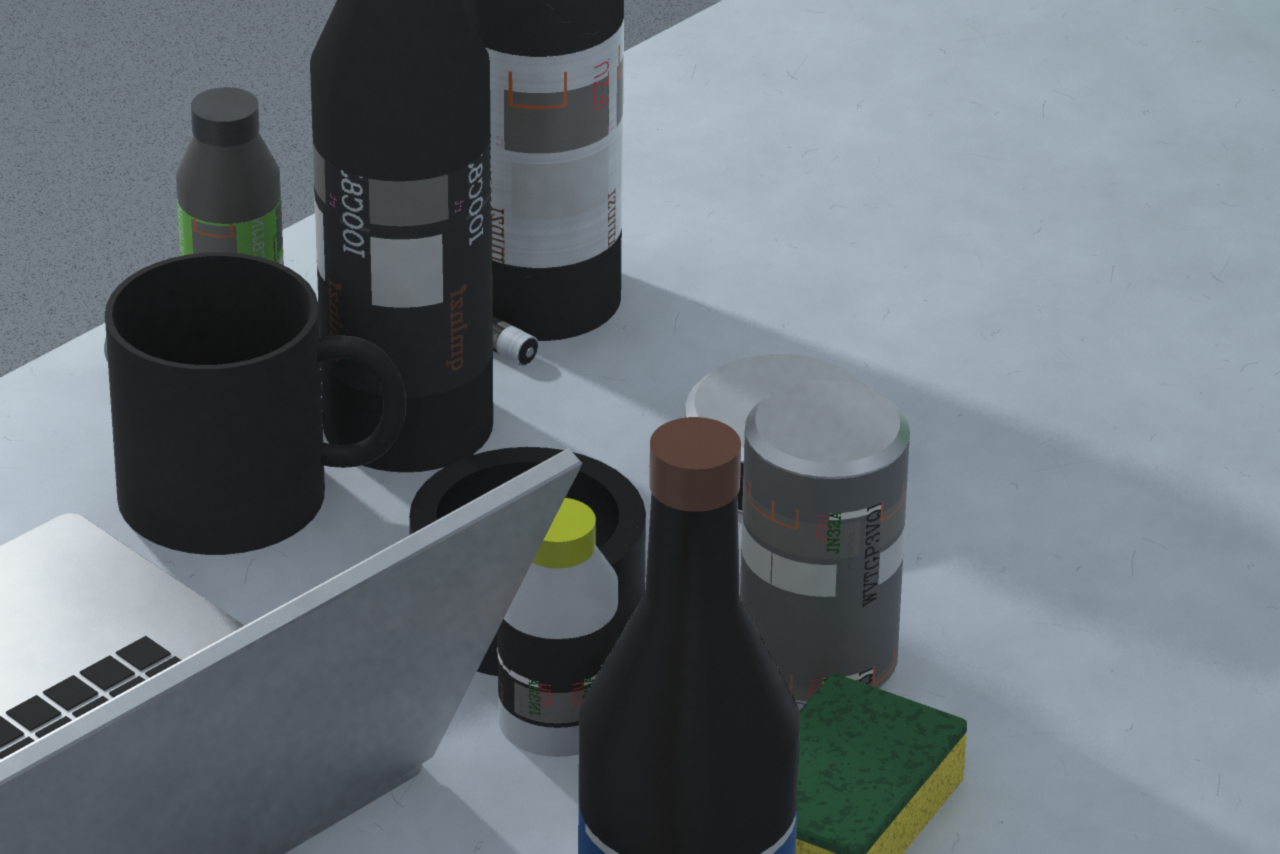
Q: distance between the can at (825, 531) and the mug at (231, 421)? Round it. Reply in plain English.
Somewhere around 0.3 metres.
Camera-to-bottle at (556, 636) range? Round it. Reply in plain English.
1.8 metres or so.
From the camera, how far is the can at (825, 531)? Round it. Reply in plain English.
1.8 metres or so.
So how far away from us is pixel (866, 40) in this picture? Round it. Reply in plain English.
I'd say 2.3 metres.
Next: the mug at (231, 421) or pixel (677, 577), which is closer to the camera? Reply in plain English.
Pixel (677, 577) sits closer.
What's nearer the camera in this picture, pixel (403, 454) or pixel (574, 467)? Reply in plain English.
Going with pixel (574, 467).
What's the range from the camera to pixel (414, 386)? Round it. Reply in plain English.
About 2.0 metres.
